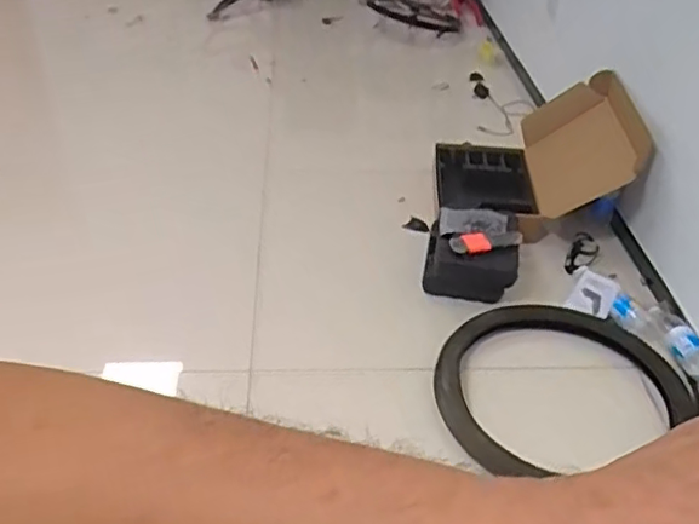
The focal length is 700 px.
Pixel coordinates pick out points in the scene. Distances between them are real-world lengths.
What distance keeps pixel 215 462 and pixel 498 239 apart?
1.381 m

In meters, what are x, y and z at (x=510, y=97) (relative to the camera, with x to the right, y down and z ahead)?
(0.547, -0.560, 2.404)

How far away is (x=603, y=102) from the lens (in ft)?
5.906

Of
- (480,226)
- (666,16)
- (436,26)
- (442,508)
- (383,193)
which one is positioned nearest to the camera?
(442,508)

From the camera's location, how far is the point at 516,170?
1921mm

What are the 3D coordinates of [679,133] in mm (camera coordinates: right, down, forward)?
(1140, -444, 2459)

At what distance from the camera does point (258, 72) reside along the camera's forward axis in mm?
2436

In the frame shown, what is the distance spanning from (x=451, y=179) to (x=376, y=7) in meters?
1.033

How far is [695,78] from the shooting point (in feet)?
7.311

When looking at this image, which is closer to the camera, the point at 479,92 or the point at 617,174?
the point at 617,174

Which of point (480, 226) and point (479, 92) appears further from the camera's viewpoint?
point (479, 92)

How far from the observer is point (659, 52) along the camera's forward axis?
2207 mm

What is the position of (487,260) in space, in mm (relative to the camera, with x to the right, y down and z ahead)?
(293, -3, 1503)

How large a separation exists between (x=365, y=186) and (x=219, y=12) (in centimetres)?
126.8

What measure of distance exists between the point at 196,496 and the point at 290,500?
0.025 m

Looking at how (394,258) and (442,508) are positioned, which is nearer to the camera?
(442,508)

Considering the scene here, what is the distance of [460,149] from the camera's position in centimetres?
194.3

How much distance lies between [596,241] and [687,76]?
0.884m

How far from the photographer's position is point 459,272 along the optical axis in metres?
1.520

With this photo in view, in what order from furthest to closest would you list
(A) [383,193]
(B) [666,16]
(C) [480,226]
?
(B) [666,16]
(A) [383,193]
(C) [480,226]

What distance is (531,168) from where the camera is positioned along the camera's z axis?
1.900 metres

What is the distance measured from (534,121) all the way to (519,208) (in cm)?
36.7

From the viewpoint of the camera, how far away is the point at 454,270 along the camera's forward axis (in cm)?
152.1
